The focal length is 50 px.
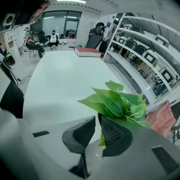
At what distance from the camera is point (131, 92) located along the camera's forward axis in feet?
4.222

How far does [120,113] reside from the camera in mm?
105

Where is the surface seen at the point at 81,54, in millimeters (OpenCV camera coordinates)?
(-91, -347, 465)

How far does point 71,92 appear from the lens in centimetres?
25.2

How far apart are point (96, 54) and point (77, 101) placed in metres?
0.549

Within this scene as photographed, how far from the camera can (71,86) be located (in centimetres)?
26.9

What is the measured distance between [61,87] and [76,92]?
79 millimetres

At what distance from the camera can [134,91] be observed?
132.8 cm

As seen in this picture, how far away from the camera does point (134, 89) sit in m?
1.392

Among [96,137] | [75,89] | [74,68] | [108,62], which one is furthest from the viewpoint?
[108,62]

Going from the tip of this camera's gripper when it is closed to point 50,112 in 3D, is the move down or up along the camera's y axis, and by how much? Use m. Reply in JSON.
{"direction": "down", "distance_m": 0.035}

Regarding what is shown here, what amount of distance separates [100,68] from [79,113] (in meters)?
0.382

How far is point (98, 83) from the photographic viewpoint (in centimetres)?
32.1

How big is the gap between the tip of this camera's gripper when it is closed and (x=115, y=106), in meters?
0.055

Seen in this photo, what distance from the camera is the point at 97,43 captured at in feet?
2.176

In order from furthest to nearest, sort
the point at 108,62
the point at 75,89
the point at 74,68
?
1. the point at 108,62
2. the point at 74,68
3. the point at 75,89

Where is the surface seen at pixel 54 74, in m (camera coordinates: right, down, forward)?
(-0.214, -0.092, 0.293)

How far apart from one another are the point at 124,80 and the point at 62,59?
1.838 metres

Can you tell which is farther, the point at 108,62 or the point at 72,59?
the point at 108,62

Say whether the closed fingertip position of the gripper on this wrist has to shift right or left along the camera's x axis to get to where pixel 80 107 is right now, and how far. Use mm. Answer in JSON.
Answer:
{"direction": "left", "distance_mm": 47}

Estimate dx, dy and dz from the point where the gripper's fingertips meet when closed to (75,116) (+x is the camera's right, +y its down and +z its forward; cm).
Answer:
(-6.6, 4.9, 8.8)

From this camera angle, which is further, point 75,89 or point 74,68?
point 74,68

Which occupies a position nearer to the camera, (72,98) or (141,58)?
(72,98)

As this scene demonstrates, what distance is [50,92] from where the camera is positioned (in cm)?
22.7

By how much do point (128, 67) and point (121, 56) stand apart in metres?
0.844

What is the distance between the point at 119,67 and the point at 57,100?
7.859 feet

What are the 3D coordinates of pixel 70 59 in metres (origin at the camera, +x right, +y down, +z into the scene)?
(-0.172, -0.256, 0.416)
